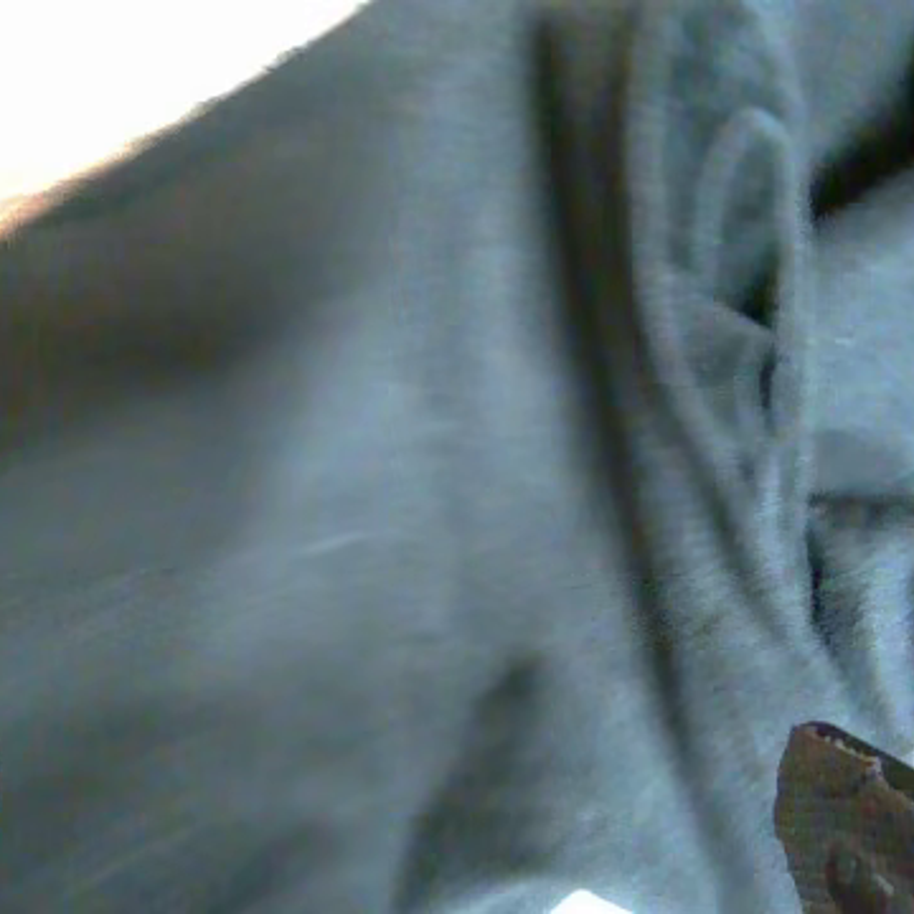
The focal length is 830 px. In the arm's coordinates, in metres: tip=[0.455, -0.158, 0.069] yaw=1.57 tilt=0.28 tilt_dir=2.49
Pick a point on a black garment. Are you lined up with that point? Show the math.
Black garment: pixel (430, 473)
Where the gripper would land: (323, 539)
Error right in the picture ~ 0.022 m
Error up in the picture ~ 0.013 m
Picture right, in the arm's axes = (cos(yaw), sin(yaw)) = (cos(1.57), sin(1.57)) = (0.001, 1.000)
Picture up, in the arm's axes = (-sin(yaw), cos(yaw)) = (-1.000, 0.001)
Move = error right * picture right + error up * picture up = 0.022 * (0.001, 1.000) + 0.013 * (-1.000, 0.001) = (-0.013, 0.022) m
Goal = tip + move = (0.455, -0.158) + (-0.013, 0.022) = (0.442, -0.136) m
Distance to move = sqrt((-0.013)**2 + 0.022**2) = 0.026 m
Lined up (within 0.02 m)? 0.026 >= 0.02, so no
